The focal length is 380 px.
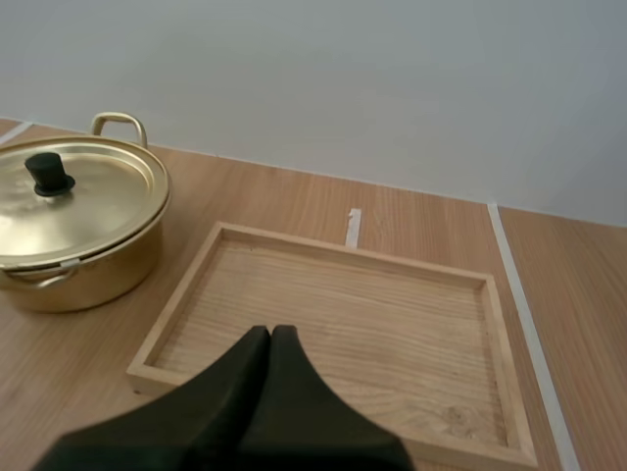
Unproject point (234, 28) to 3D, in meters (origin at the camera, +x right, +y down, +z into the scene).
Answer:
(-0.083, -0.215, 0.385)

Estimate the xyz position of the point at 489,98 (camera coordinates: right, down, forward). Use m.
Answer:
(0.179, -0.145, 0.388)

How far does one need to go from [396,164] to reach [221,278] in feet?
0.824

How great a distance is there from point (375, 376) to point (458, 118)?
287mm

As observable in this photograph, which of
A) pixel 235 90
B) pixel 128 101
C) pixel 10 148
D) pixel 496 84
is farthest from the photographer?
pixel 128 101

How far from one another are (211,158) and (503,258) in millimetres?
365

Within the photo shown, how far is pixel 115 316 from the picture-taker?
30.1cm

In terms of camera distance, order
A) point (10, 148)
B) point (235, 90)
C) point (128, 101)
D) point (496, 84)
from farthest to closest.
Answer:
point (128, 101) → point (235, 90) → point (496, 84) → point (10, 148)

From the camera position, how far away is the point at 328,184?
466 mm

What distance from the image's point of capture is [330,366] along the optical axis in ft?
0.911

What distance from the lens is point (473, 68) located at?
14.64 inches

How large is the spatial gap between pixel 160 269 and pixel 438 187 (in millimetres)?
329

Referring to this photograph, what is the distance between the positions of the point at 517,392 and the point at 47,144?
1.430 ft

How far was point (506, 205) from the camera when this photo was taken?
466 mm

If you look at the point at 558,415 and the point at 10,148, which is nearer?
the point at 558,415

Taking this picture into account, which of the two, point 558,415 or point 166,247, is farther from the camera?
point 166,247

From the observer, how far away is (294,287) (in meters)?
0.329

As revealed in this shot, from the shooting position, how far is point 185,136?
0.482m

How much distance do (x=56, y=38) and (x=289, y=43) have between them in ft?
0.886

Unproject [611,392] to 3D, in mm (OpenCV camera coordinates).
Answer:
(230, 118, 292)

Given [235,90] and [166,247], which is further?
[235,90]

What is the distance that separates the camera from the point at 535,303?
13.90 inches

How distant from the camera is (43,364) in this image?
10.47 inches
